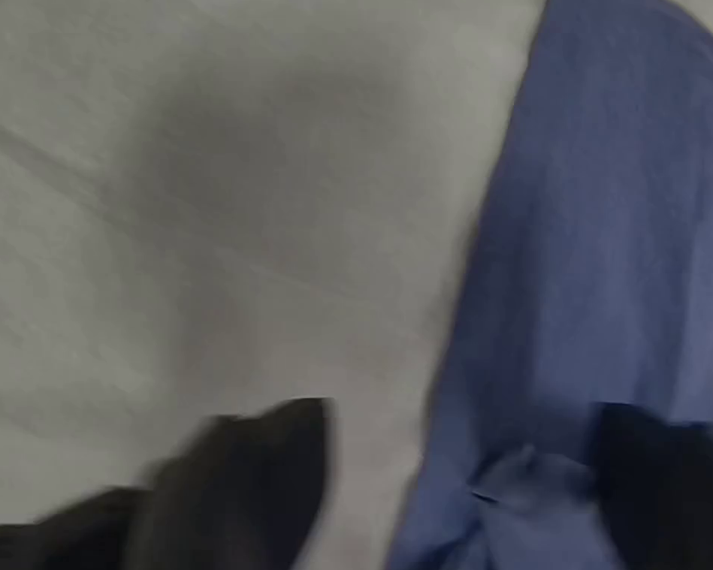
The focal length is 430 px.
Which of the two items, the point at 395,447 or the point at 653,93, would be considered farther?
the point at 653,93

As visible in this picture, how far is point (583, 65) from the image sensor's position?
17.1cm

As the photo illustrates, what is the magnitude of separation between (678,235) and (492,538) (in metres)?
0.17

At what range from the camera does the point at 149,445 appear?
0.13 m

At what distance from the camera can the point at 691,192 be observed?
0.561 feet

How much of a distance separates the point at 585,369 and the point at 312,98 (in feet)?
0.49

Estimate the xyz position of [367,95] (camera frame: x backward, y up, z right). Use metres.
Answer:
(-0.151, 0.072, 0.002)

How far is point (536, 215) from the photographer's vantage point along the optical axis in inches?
6.15

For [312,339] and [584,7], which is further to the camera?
[584,7]

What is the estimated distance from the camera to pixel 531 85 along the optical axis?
16.4cm

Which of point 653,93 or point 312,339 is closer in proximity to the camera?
point 312,339

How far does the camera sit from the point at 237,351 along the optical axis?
13.8cm

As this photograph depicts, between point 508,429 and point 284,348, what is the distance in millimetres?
84

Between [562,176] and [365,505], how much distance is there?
15.1cm

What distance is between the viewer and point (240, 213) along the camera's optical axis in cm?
14.1

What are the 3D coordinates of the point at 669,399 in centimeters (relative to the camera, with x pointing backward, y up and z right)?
(-15.6, -5.9, 13.9)

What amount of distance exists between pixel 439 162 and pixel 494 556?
0.506 ft

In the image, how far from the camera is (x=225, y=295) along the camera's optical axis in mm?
139

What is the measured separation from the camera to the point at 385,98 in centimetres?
15.2

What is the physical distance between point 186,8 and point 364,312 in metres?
0.14

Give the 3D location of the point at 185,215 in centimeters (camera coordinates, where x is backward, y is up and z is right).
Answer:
(-13.8, 2.1, -5.9)
